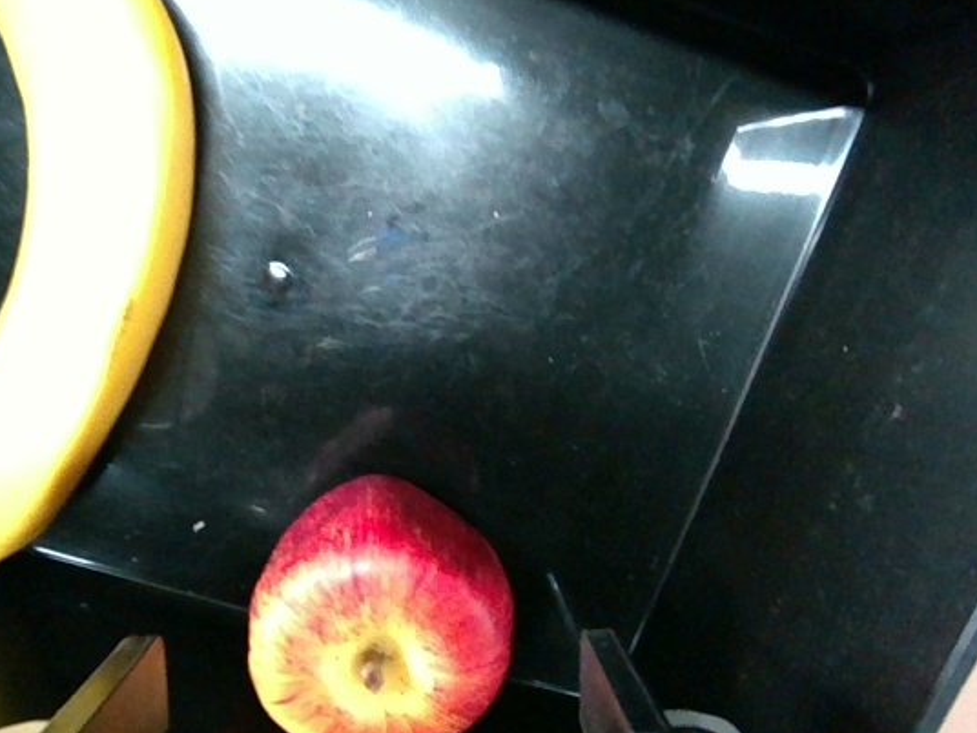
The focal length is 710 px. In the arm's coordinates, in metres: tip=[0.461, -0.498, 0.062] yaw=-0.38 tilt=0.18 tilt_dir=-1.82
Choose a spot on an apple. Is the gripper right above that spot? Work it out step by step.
Apple: at (381, 609)
Where the gripper would land: (378, 621)
Offset right in the picture ≈ 0.000 m
Offset up in the picture ≈ 0.003 m
Picture right, in the arm's axes = (cos(yaw), sin(yaw)) = (cos(-0.38), sin(-0.38)) = (0.929, -0.371)
Picture up, in the arm's axes = (-sin(yaw), cos(yaw)) = (0.371, 0.929)
Move = offset right × picture right + offset up × picture up = 0.000 × (0.929, -0.371) + 0.003 × (0.371, 0.929) = (0.001, 0.003) m
New position = tip + move = (0.461, -0.498) + (0.001, 0.003) = (0.462, -0.495) m
Distance to move = √(0.001² + 0.003²) = 0.003 m
Lined up (within 0.02 m)? 0.003 < 0.02, so yes
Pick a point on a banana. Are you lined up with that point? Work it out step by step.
Banana: at (81, 19)
Where the gripper would land: (378, 621)
Offset right in the picture ≈ -0.067 m
Offset up in the picture ≈ 0.143 m
Picture right, in the arm's axes = (cos(yaw), sin(yaw)) = (cos(-0.38), sin(-0.38)) = (0.929, -0.371)
Picture up, in the arm's axes = (-sin(yaw), cos(yaw)) = (0.371, 0.929)
Move = offset right × picture right + offset up × picture up = -0.067 × (0.929, -0.371) + 0.143 × (0.371, 0.929) = (-0.009, 0.158) m
New position = tip + move = (0.461, -0.498) + (-0.009, 0.158) = (0.452, -0.340) m
Distance to move = √((-0.009)² + 0.158²) = 0.158 m
Lined up (within 0.02 m)? 0.158 ≥ 0.02, so no
